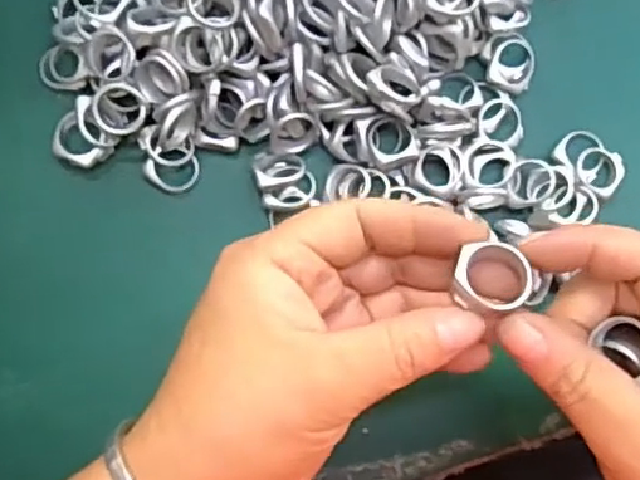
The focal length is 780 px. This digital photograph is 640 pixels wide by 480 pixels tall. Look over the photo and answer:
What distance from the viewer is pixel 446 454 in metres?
0.321

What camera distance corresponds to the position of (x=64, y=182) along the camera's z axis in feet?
1.110

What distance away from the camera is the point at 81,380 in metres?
0.333

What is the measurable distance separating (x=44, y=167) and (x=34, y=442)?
0.114m

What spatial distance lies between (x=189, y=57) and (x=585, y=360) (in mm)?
193

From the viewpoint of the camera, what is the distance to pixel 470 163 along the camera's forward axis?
0.335 m

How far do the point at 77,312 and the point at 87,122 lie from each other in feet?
0.259

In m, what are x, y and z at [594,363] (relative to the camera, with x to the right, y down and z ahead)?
(0.082, 0.037, 0.230)

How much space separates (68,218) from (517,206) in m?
0.190

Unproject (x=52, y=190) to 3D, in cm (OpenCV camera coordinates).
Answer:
(-11.2, -2.1, 33.8)

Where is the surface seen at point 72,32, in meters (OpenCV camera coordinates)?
(-0.102, -0.086, 0.334)

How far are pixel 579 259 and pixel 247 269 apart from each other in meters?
0.101

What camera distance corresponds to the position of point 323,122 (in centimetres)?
33.4

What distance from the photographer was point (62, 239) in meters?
0.338

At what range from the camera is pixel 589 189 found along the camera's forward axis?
1.076 ft

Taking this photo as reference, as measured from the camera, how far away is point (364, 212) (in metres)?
0.246

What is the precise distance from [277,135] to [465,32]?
89mm

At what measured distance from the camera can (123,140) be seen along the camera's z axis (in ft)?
1.114
